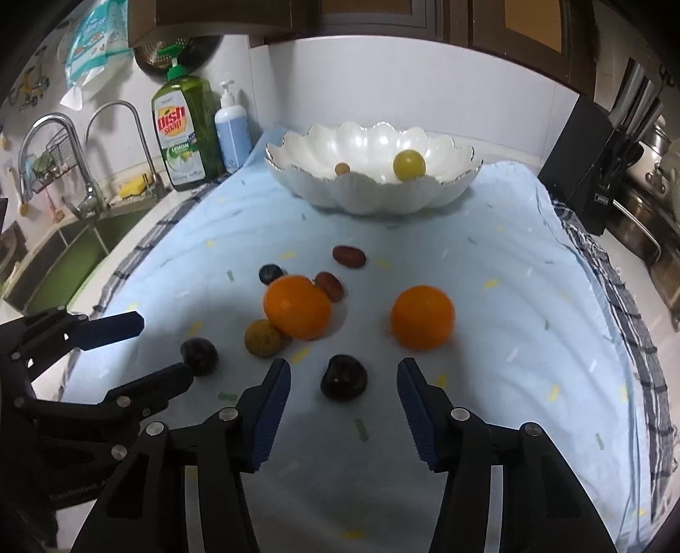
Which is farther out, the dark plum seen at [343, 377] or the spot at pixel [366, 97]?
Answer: The spot at pixel [366, 97].
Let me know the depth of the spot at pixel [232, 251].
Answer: 25.6 cm.
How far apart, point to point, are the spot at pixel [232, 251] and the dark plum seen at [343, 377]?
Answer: 18.6 cm.
